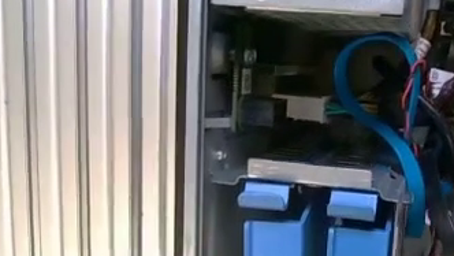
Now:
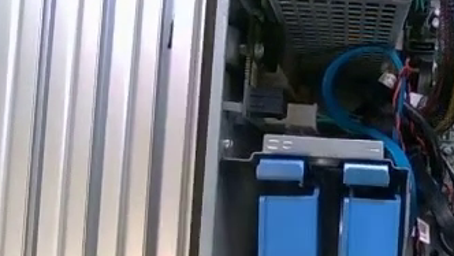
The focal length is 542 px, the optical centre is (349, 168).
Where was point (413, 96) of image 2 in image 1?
[439, 75]
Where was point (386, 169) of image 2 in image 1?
[374, 199]
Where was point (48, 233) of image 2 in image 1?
[97, 185]
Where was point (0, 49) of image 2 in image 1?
[39, 5]
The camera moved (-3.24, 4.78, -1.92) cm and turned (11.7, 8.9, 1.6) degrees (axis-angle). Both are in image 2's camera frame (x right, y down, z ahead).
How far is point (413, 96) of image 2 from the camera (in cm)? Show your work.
In image 1: (439, 75)
Lens distortion: small
With the camera's turn undone = (439, 75) rotated by (-11.7, -8.9, -1.6) degrees = (352, 186)
Parallax in y = 186 - 96 = 90 px
Pixels from centre = 186 - 168 = 18 px
Depth = (focal length * move down - pixels from centre * move ahead) / parallax = (542 * 4.78 - 18 * (-1.92)) / 90 = (2590.76 - (-34.56)) / 90 = 2625.32 / 90 = 29.2 cm
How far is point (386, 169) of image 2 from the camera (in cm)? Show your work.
In image 1: (374, 199)
Lens distortion: small
With the camera's turn undone = (374, 199) rotated by (-11.7, -8.9, -1.6) degrees = (291, 314)
Parallax in y = 314 - 169 = 145 px
Pixels from centre = 314 - 168 = 146 px
Depth = (focal length * move down - pixels from centre * move ahead) / parallax = (542 * 4.78 - 146 * (-1.92)) / 145 = (2590.76 - (-280.32)) / 145 = 2871.08 / 145 = 19.8 cm
